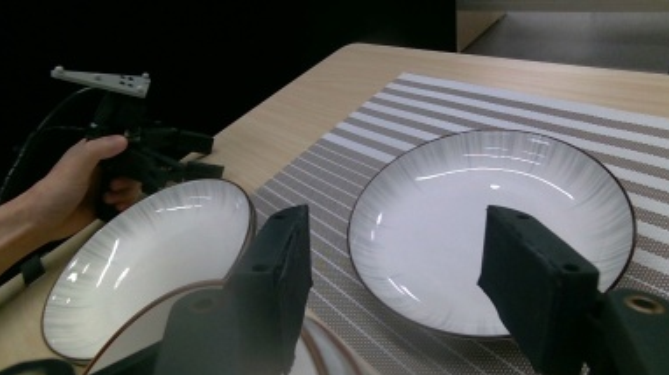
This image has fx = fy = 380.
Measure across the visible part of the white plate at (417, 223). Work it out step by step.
Real span ≈ 17.6 cm
Edge pixels: (364, 285), (610, 173)
Apparent span = √((610 − 364)² + (285 − 173)²) = 270 px
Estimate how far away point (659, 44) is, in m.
1.475
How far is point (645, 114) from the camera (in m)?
0.320
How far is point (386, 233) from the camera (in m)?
0.293
